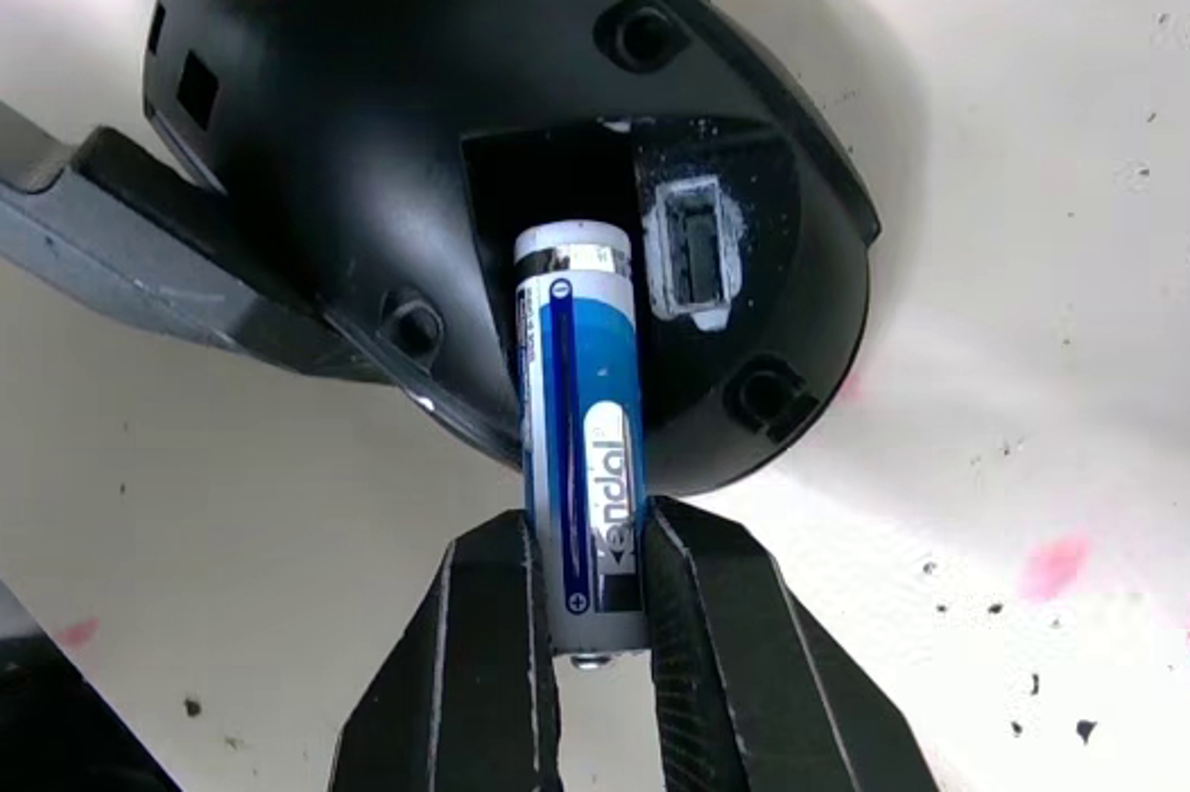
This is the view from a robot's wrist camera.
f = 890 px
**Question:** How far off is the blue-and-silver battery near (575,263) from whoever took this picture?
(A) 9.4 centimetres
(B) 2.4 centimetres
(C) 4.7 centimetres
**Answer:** (A)

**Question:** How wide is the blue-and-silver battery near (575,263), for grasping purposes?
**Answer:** 1.2 centimetres

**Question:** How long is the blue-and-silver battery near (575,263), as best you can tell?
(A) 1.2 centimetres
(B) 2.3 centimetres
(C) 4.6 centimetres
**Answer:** (C)

